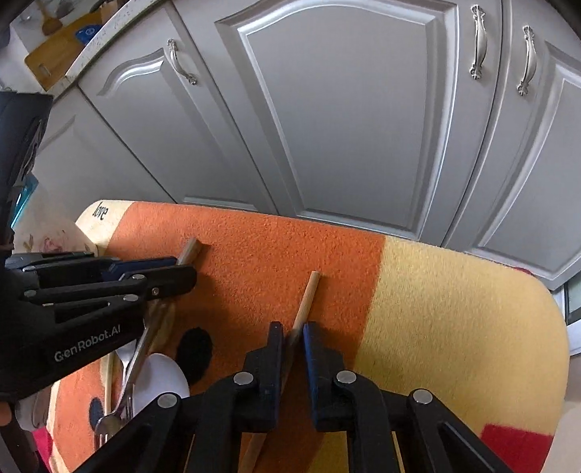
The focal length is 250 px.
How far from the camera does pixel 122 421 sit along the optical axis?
102 mm

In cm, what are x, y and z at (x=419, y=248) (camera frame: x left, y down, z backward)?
(-7.5, 0.5, -13.0)

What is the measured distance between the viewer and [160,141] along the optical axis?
1.860ft

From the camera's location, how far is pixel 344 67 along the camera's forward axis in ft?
0.921

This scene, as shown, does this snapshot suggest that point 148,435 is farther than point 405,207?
No

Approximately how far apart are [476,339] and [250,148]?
0.510 m

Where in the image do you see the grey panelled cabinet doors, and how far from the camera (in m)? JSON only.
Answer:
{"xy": [349, 104], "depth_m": 0.333}

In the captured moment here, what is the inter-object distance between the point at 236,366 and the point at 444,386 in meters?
0.112

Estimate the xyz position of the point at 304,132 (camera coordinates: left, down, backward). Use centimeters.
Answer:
(-2.5, -18.9, -41.9)

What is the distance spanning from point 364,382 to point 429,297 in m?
0.071

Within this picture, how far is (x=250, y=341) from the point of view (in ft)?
0.415

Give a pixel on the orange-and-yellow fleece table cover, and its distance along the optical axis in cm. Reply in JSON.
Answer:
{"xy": [445, 304], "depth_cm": 10.9}

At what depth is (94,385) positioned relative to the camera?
0.430 feet

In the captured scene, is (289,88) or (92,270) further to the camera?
(289,88)

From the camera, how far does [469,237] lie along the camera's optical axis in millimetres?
455

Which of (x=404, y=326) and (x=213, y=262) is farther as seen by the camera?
(x=213, y=262)

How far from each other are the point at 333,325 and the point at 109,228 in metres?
0.268

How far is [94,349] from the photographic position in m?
0.059

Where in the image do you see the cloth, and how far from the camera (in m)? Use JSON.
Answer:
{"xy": [445, 324], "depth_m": 0.104}

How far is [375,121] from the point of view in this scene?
0.341 m
